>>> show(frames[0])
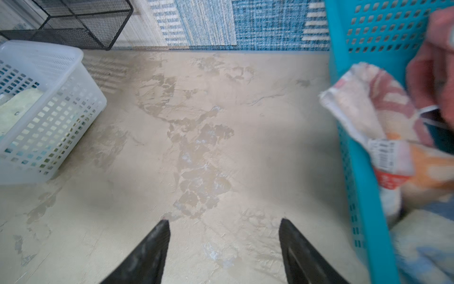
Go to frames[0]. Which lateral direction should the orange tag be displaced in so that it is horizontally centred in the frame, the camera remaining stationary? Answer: Left.
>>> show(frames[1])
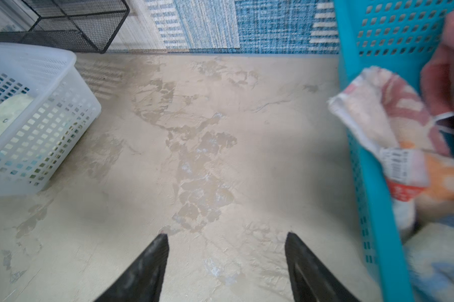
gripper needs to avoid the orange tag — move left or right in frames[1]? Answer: Left.
